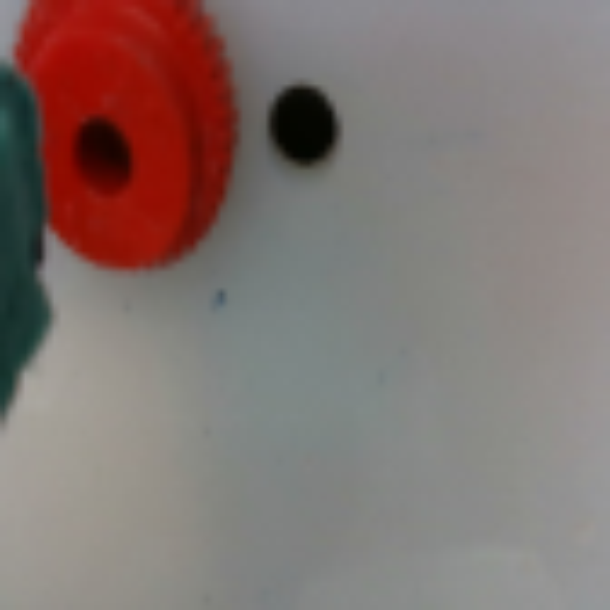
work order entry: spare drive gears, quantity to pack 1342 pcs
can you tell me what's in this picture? a blurry close-up of a red toothed gear and a round black spot on a pale grey surface, with something dark green at the left edge.
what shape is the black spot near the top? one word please round
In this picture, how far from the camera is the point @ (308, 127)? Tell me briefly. Looks like 0.192 meters.
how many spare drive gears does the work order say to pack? 1342 pcs
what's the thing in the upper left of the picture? it's a red gear with a hole in the middle.
